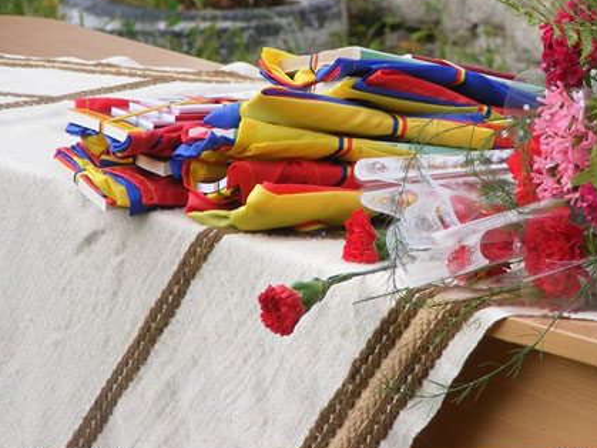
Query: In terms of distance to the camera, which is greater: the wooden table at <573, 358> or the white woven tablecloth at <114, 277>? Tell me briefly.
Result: The white woven tablecloth is the farther one.
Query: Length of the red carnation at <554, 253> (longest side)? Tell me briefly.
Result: That's around 0.07 m.
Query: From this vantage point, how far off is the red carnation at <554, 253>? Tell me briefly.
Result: 1.33 m.
